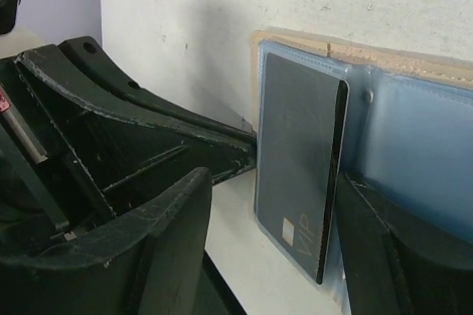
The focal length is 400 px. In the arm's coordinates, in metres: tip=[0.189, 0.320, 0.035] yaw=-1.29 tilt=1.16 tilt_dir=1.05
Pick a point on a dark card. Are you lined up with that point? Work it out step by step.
Dark card: pixel (298, 160)
Where the gripper would land if lowered vertically: (307, 171)
Offset right in the image ~ -0.006 m
Offset up in the image ~ 0.004 m
Image right, in the arm's axes = (cos(yaw), sin(yaw)) = (cos(-1.29), sin(-1.29)) = (0.277, -0.961)
Image up, in the arm's axes = (-sin(yaw), cos(yaw)) = (0.961, 0.277)
Move = offset right * image right + offset up * image up = -0.006 * (0.277, -0.961) + 0.004 * (0.961, 0.277) = (0.002, 0.007) m
Target = tip + move = (0.189, 0.320) + (0.002, 0.007) = (0.191, 0.327) m
Distance to move = sqrt(0.002**2 + 0.007**2) = 0.007 m
Lined up (within 0.02 m)? 0.007 < 0.02, so yes
